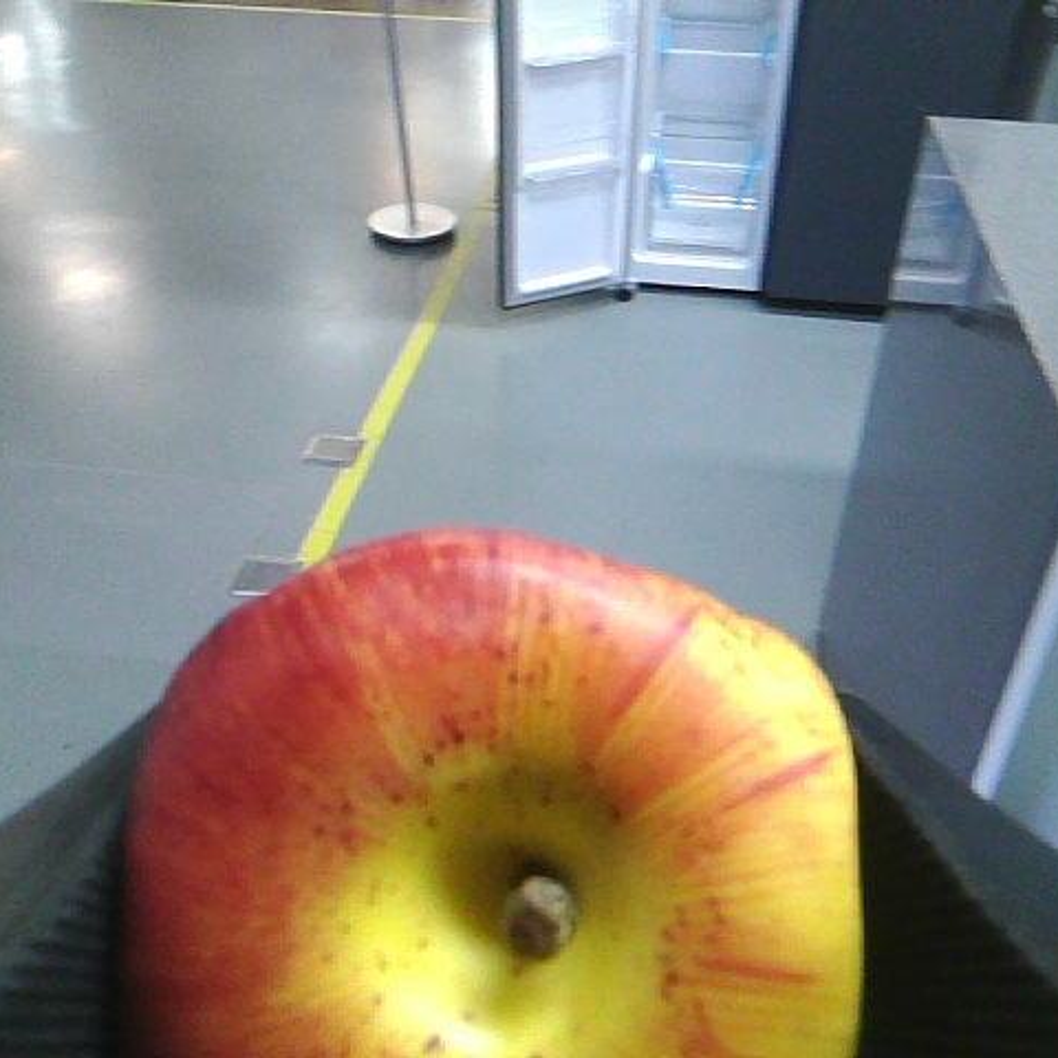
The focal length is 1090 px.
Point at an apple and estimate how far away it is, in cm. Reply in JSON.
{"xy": [488, 794], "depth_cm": 8.7}
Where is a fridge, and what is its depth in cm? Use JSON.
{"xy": [640, 104], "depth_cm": 275.7}
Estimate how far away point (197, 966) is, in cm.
8.4
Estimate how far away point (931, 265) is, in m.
1.348
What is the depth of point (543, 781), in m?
0.088
